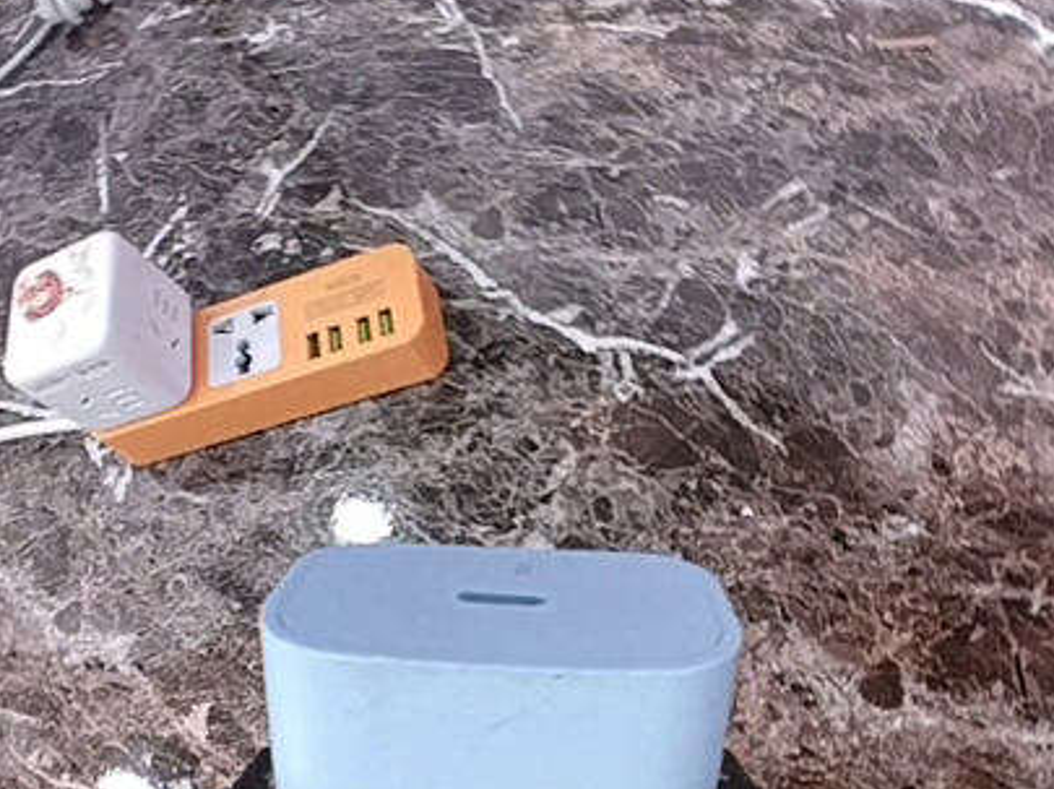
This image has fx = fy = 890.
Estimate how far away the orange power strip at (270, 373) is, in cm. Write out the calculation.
Actual span ≈ 5.6 cm
Edges: (247, 294), (285, 421)
Span in the image = √((285 - 247)² + (421 - 294)²) = 133 px
Depth = focal length × actual span / span in the image = 890 × 5.6 / 133 = 37.5 cm
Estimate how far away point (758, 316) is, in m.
0.338
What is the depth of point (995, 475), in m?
0.283
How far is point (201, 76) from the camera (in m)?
0.506
